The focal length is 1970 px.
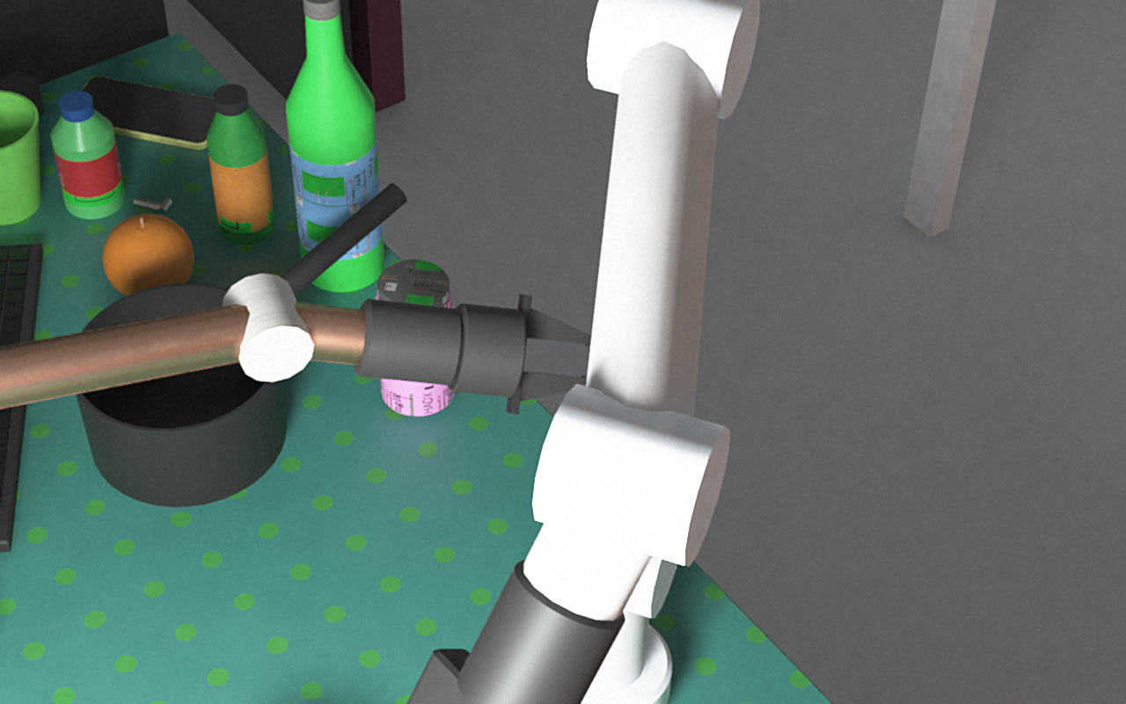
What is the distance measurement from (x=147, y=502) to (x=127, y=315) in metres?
0.163

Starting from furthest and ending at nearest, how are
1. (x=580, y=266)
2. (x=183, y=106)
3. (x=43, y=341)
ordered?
1. (x=580, y=266)
2. (x=183, y=106)
3. (x=43, y=341)

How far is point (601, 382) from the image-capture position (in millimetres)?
1011

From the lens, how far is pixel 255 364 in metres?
1.445

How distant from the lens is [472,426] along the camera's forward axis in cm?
168.7

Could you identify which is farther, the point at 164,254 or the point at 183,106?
the point at 183,106

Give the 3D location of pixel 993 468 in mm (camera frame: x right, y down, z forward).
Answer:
(630, 171, 2885)

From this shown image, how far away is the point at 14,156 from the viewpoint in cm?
179.6

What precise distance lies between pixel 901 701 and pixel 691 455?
5.642 feet

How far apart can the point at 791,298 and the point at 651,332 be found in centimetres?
214.1

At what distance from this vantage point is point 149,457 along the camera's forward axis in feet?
5.161

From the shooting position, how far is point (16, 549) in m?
1.584

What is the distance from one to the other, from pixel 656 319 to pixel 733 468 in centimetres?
187.7

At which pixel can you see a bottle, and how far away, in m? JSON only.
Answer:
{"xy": [333, 150], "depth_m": 1.683}

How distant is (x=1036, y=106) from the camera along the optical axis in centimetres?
349.1

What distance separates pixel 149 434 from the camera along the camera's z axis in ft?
5.092

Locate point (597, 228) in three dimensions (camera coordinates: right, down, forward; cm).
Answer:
(5.7, -20.3, 324.1)
